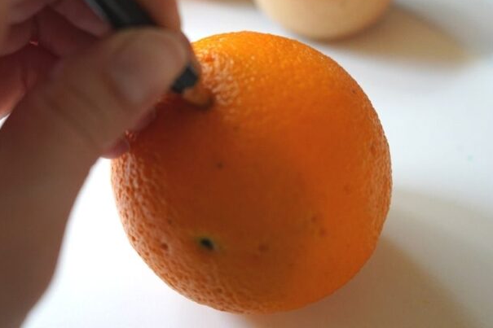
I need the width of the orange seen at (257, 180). About 7.7 centimeters.
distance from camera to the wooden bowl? About 42.2 centimeters.
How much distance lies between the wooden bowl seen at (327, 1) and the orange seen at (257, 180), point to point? About 16.7 centimeters.
